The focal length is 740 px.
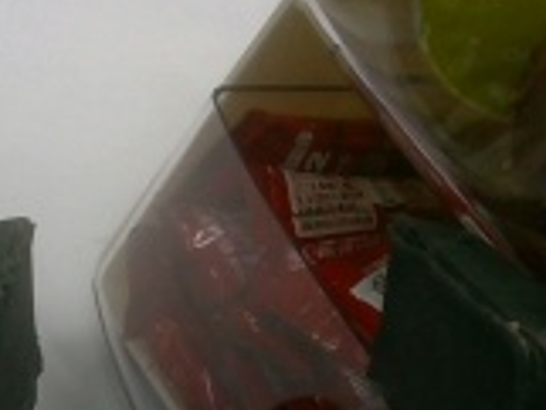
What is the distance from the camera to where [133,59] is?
290mm

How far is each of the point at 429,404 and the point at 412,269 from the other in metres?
0.016

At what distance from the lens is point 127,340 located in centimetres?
15.9

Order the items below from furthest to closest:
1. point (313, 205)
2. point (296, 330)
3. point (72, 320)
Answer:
point (72, 320) > point (313, 205) > point (296, 330)

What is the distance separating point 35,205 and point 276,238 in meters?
0.099

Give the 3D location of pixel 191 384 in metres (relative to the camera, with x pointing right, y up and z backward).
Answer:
(-0.016, -0.036, -0.147)

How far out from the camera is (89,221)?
0.705 ft

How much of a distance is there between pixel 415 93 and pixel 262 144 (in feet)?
0.135

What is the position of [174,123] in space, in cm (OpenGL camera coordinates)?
(-3.7, 3.0, -27.5)

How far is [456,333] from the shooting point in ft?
0.270

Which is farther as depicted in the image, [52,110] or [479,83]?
[52,110]

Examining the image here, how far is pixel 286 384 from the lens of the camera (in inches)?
5.23

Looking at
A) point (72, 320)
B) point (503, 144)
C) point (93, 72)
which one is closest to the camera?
point (503, 144)

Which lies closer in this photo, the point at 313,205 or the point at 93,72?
the point at 313,205

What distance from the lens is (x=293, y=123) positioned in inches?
5.99

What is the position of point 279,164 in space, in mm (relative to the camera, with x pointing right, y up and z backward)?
(1, 8, -151)

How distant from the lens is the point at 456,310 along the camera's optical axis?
83 millimetres

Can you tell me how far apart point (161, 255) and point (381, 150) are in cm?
5.3

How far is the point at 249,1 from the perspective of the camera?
39.1cm

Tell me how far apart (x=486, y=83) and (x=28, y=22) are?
0.201 m

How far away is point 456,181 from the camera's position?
0.321 ft

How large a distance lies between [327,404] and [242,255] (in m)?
0.032

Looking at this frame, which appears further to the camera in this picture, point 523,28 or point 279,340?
point 279,340
